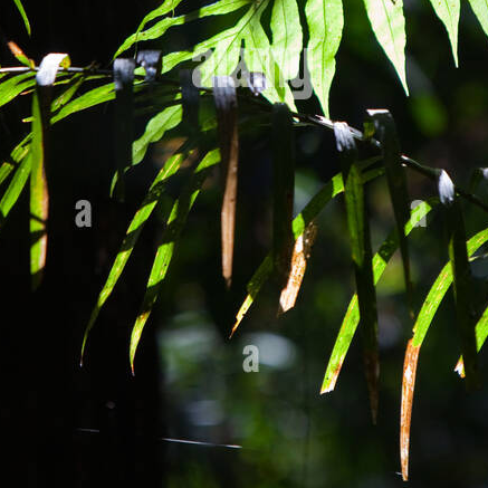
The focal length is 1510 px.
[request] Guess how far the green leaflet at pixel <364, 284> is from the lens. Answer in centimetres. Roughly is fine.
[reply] 110 centimetres
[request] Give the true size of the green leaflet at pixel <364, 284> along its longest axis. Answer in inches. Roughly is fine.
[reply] 8 inches
